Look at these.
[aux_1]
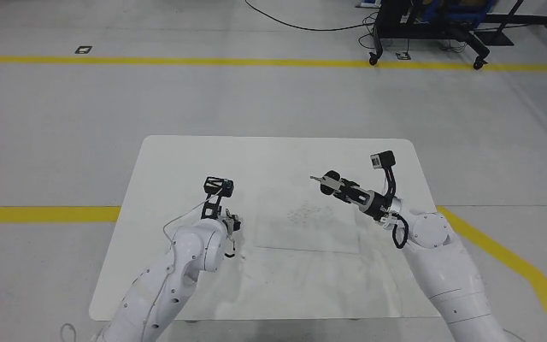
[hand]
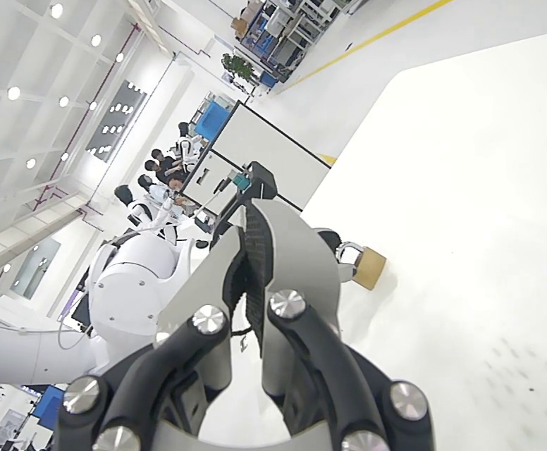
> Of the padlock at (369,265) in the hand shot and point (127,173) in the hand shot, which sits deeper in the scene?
point (127,173) in the hand shot
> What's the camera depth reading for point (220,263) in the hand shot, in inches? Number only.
4.3
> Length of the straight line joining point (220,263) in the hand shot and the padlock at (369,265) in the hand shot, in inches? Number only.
13.3
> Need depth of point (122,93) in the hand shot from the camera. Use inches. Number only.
227.4
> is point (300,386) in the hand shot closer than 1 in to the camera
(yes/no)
no
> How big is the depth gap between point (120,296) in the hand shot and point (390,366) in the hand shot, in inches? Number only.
2.2
